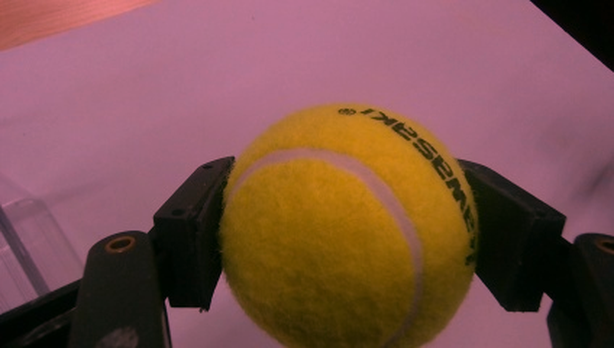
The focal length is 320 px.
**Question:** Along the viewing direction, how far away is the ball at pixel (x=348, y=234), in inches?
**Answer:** Its depth is about 2.2 inches.

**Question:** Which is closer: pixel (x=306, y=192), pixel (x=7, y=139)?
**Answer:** Pixel (x=306, y=192) sits closer.

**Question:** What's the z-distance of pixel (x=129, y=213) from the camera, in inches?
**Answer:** 7.9 inches from the camera.

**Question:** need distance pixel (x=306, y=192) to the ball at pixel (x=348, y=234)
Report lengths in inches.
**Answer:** About 0.4 inches apart.

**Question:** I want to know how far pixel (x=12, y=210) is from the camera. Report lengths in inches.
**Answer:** About 7.3 inches from the camera.

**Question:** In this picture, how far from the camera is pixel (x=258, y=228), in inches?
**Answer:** I'd say 2.4 inches.

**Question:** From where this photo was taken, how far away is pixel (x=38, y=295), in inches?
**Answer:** Maybe 6.9 inches.

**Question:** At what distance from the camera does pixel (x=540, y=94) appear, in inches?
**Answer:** The camera is 13.9 inches from pixel (x=540, y=94).

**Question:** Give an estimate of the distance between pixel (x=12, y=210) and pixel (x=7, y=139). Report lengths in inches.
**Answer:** Best guess: 2.0 inches.

